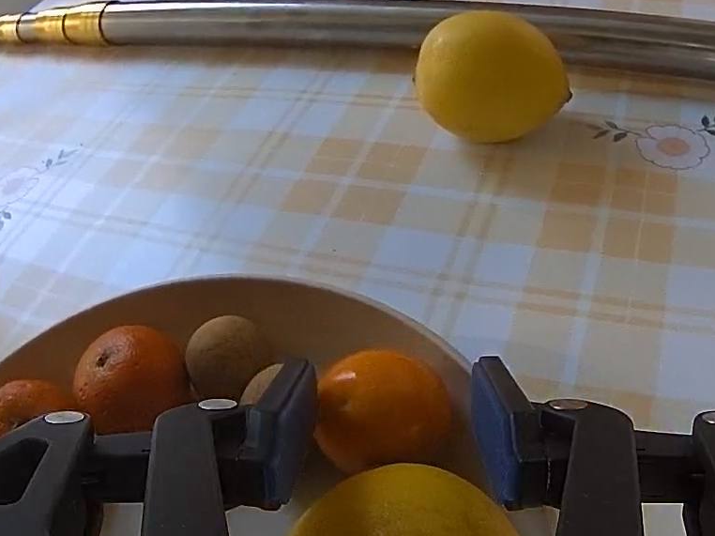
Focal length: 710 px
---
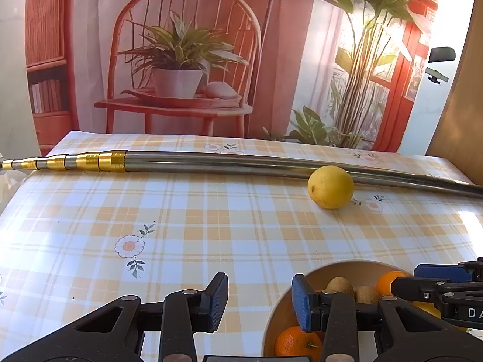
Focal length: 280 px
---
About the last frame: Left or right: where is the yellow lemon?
right
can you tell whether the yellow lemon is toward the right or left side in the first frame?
right
